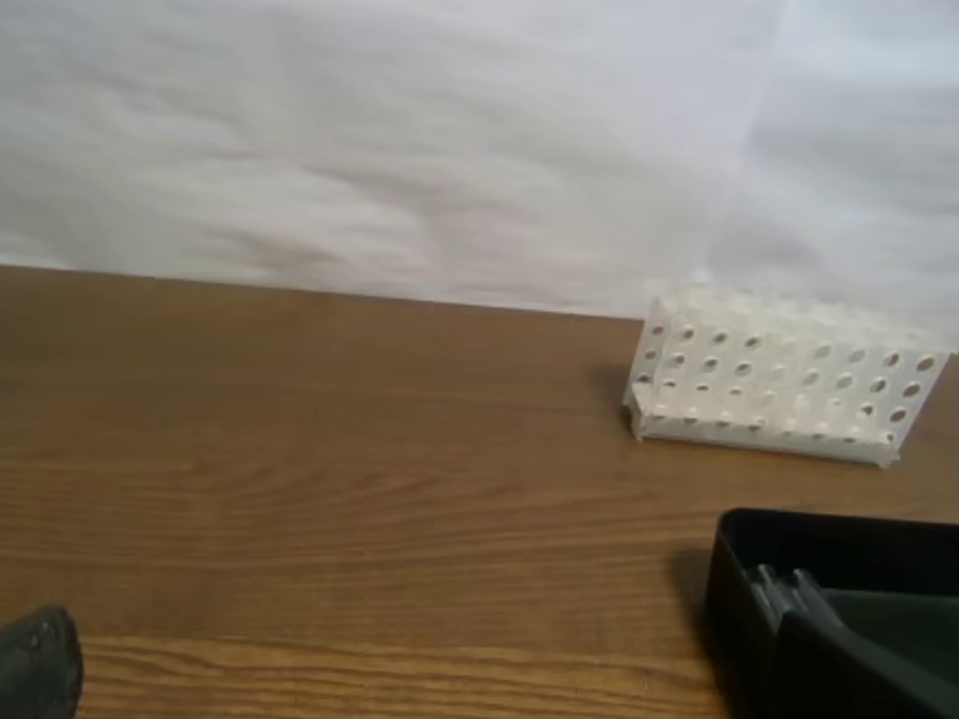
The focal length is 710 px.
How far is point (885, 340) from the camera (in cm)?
45.2
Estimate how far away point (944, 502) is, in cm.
44.8
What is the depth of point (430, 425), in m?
0.464
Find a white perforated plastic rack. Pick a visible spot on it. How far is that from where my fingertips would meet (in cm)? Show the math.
Where the fingertips would meet: pixel (421, 652), depth ≈ 9.7 cm
White perforated plastic rack: pixel (766, 371), depth ≈ 46.9 cm
Ahead = object depth - fingertip depth = 46.9 - 9.7 = 37.2 cm
Right of the fingertips ≈ 23.0 cm
Down from the fingertips ≈ -5.0 cm
Total distance = √(ahead² + right² + down²) = √(37.2² + 23.0² + (-5.0)²) = 44.0 cm
